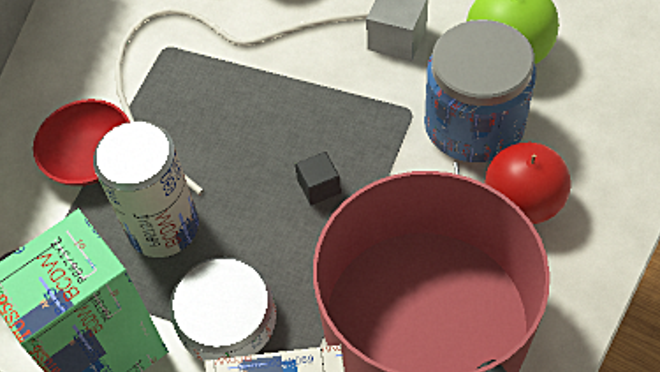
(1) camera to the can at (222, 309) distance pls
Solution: 757 mm
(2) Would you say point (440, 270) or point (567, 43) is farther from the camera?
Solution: point (567, 43)
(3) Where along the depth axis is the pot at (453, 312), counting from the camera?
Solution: 780 mm
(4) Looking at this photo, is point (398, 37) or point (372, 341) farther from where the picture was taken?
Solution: point (398, 37)
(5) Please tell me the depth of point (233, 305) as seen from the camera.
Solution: 758 mm
